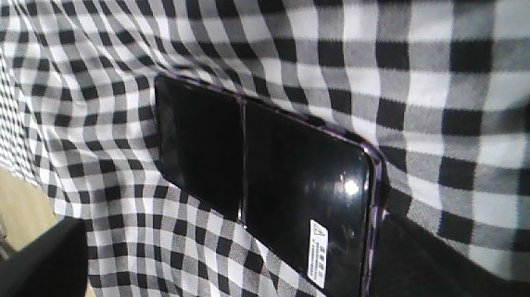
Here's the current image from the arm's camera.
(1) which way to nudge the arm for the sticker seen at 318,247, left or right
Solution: right
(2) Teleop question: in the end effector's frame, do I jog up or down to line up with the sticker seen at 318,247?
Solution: down
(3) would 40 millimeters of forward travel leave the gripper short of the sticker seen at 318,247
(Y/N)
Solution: Y
